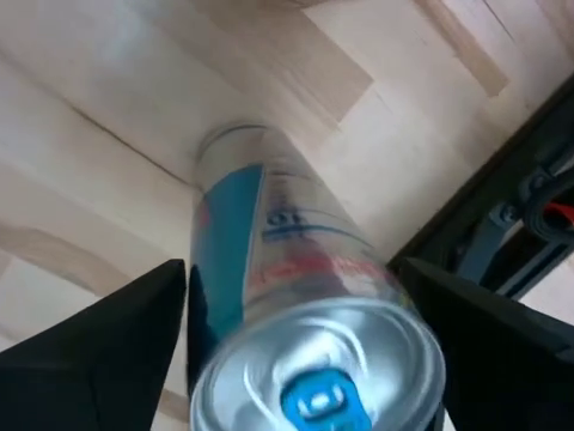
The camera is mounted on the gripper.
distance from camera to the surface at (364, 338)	3.0 inches
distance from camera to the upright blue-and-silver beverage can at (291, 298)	2.7 inches
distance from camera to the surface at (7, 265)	7.5 inches
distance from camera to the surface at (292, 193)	4.2 inches
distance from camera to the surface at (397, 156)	8.2 inches
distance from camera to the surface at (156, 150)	7.1 inches
